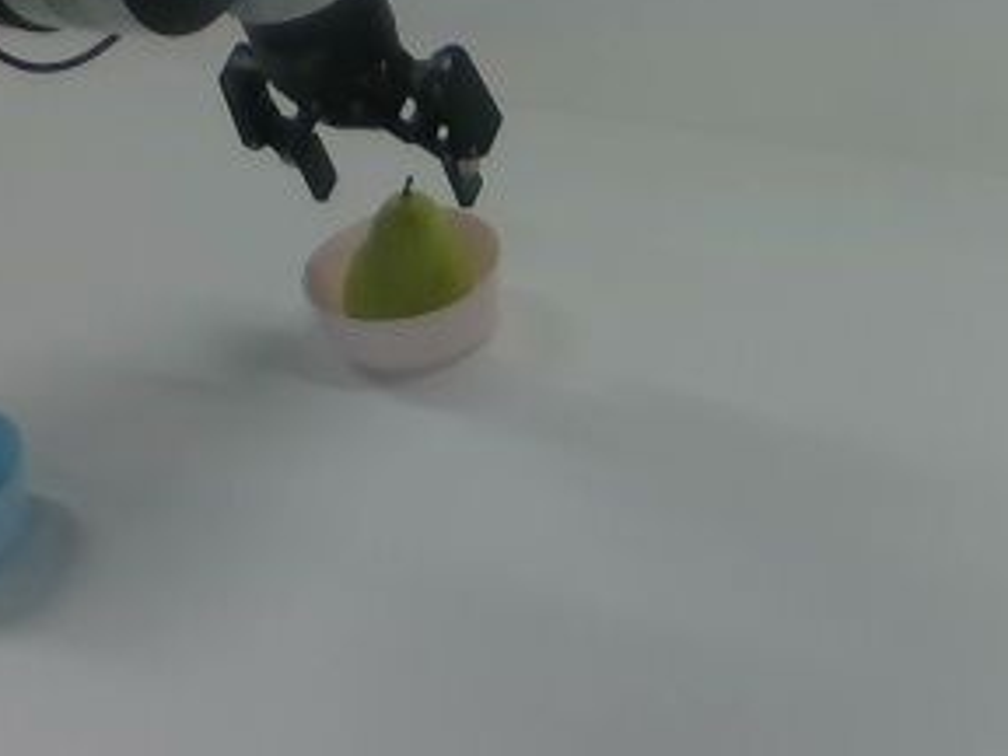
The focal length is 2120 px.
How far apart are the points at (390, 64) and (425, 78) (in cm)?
2.0
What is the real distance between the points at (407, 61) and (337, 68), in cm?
4.7
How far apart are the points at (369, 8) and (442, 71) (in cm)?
5.1
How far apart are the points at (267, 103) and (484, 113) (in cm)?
13.3
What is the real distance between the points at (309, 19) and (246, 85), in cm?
10.2
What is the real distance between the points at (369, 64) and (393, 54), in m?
0.019
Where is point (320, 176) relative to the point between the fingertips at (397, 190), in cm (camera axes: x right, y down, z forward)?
-4.4, -0.8, 0.5
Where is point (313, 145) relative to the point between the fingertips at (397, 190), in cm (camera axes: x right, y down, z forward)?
-4.7, -2.6, -0.4
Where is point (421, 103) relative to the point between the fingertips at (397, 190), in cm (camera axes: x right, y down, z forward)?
1.8, -4.7, -5.1
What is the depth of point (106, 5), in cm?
93.6
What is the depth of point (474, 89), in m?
1.130
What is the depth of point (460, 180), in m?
1.168
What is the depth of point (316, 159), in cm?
120.7
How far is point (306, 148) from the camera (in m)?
1.197
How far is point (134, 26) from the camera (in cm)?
94.7
